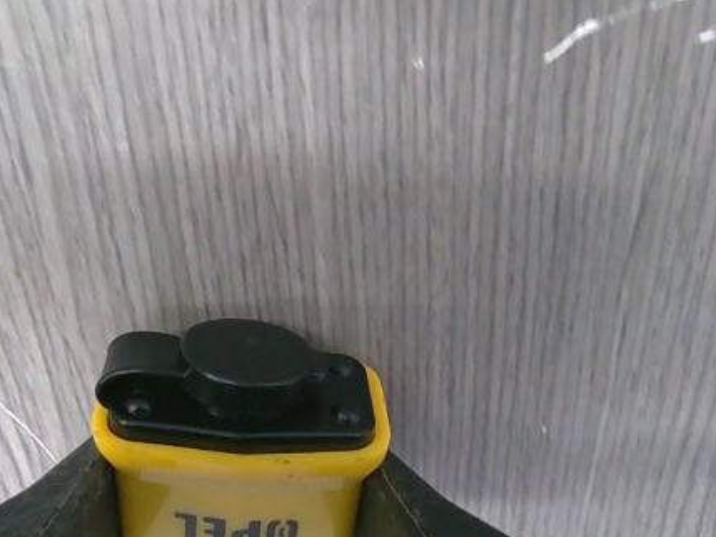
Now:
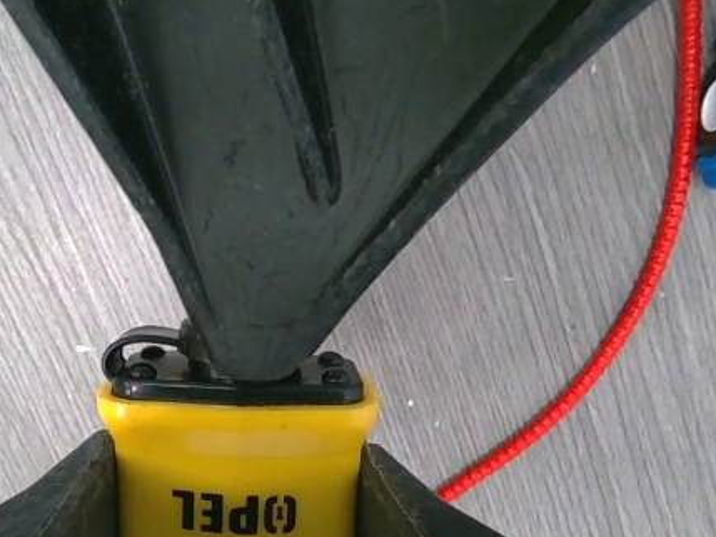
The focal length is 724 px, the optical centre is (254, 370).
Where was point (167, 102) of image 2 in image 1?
moved
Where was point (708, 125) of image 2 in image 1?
out of view
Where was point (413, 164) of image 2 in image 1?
moved
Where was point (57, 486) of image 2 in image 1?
on the gripper
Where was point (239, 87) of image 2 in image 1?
moved
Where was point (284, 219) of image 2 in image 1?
moved
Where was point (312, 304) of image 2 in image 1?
moved
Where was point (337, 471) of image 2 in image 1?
moved
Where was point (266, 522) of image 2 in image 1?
moved
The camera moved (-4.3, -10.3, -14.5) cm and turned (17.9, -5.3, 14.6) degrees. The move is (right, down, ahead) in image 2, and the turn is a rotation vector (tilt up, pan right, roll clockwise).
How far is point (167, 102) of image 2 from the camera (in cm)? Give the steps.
Same point in image 1: it moved, so can't triangulate
Depth ≈ 8.0 cm
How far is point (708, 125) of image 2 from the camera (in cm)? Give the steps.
Same point in image 1: out of view, so can't triangulate
Depth ≈ 20.8 cm
